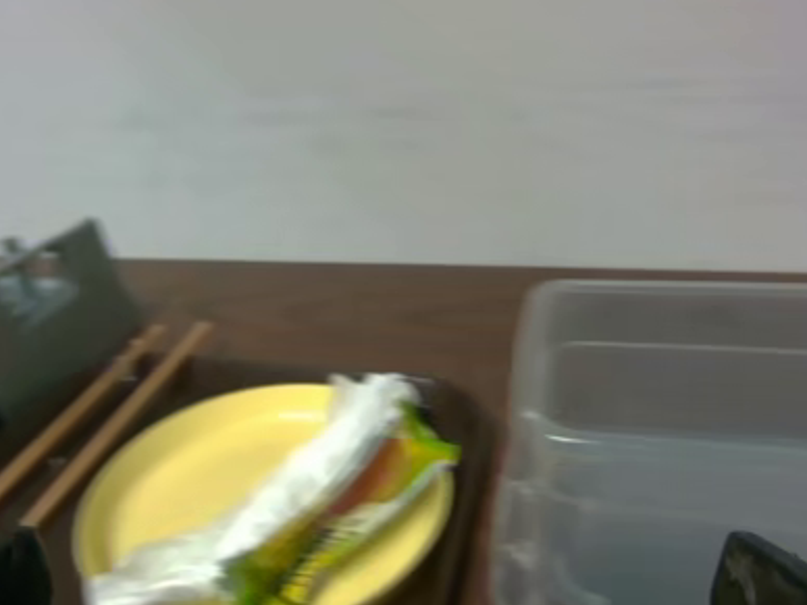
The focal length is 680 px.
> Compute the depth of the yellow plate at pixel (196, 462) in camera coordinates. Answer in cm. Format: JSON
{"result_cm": 39.1}
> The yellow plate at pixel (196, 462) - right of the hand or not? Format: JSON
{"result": false}
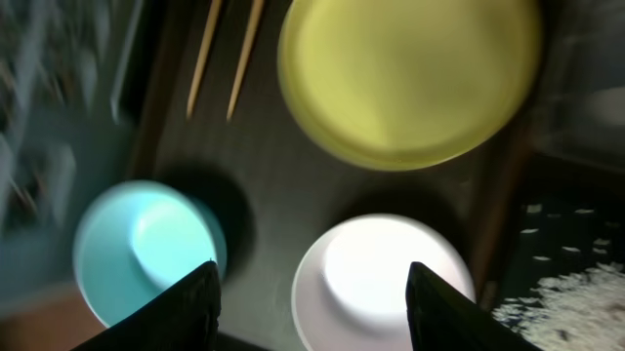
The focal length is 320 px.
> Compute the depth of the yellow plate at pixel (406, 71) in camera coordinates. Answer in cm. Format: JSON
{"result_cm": 25.6}
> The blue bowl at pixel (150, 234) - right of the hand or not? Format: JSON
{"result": false}
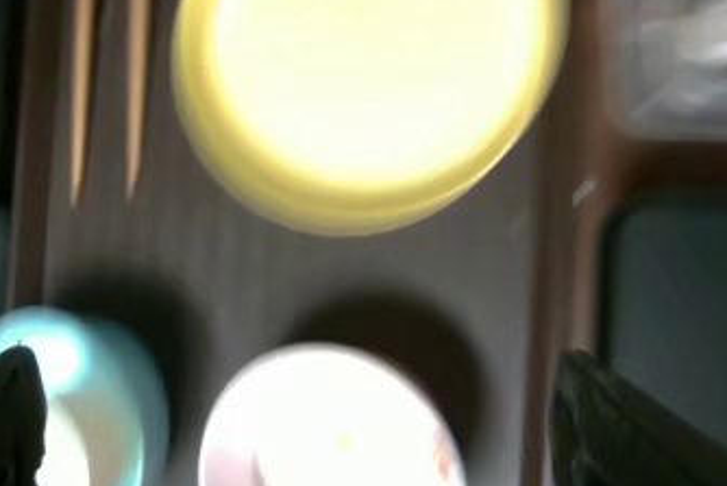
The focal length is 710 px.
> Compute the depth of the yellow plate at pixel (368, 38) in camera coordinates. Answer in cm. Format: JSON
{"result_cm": 35.0}
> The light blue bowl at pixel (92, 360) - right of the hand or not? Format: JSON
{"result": false}
